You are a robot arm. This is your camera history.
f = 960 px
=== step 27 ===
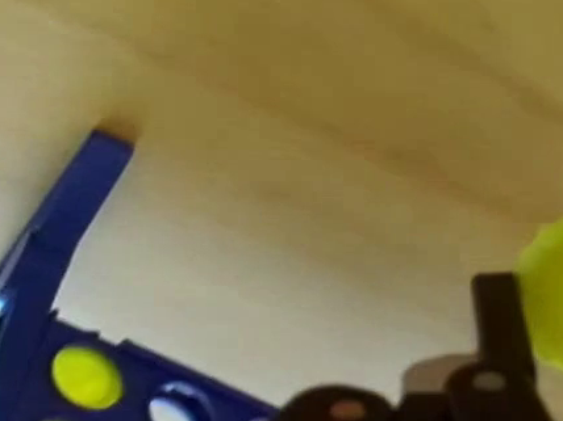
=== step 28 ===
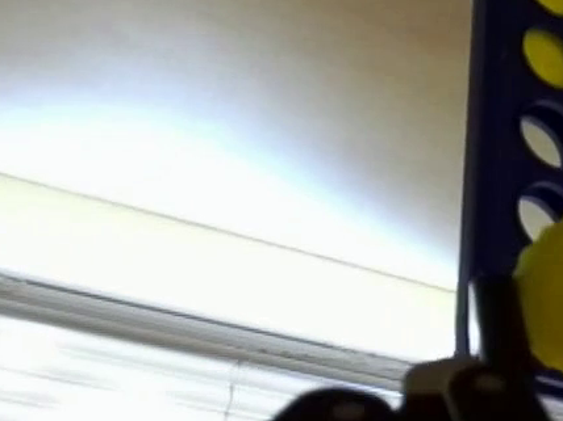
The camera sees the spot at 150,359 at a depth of 737 mm.
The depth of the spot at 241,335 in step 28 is 762 mm.
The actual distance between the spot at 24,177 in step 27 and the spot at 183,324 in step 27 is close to 91 mm.
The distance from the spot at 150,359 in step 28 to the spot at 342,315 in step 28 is 176 mm.
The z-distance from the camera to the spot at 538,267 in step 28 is 159 mm.
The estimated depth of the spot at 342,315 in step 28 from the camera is 831 mm.
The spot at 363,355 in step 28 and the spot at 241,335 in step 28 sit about 102 mm from each other.
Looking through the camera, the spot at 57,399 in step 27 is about 319 mm away.
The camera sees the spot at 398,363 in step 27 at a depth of 417 mm.
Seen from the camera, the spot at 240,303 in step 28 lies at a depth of 811 mm.
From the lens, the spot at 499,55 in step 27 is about 309 mm away.
